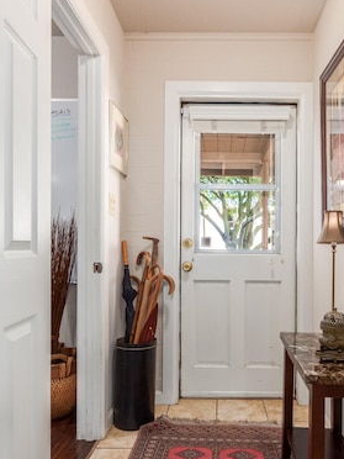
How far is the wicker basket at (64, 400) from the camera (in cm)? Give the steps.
Endpoints: (63, 378), (63, 418)
True span ≈ 23.3 cm
Span in the image = 418 - 378 = 40 px
Focal length ≈ 420 px
Depth = focal length × true span / span in the image = 420 × 23.3 / 40 = 244.7 cm
